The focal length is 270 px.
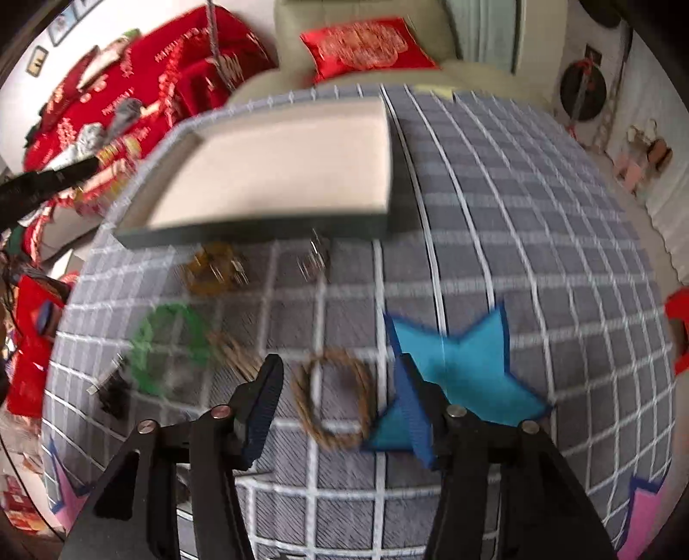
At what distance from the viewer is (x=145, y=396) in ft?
0.53

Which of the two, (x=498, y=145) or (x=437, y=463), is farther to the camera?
(x=498, y=145)

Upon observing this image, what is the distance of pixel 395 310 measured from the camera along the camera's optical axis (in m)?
0.17

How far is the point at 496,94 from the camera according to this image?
475 millimetres

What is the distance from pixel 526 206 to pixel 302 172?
22.0 centimetres

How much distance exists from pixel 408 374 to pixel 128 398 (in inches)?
8.74

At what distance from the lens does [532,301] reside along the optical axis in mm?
154

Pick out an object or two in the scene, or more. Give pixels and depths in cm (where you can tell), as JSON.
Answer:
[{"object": "stiff braided bracelet", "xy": [333, 398]}, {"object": "counter", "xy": [516, 241], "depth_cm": 17.8}]

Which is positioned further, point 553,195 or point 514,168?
point 514,168

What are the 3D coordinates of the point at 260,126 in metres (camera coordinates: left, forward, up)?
(0.105, 0.300, 0.229)

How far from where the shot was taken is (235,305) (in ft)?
0.61

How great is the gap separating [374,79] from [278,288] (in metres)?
0.72

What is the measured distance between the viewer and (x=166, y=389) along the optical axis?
0.531 feet

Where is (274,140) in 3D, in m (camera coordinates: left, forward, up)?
(0.076, 0.279, 0.188)

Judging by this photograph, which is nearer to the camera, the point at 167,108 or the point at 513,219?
the point at 513,219

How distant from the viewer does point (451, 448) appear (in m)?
0.06

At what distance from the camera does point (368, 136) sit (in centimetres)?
26.0

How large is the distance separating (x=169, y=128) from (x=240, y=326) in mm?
968
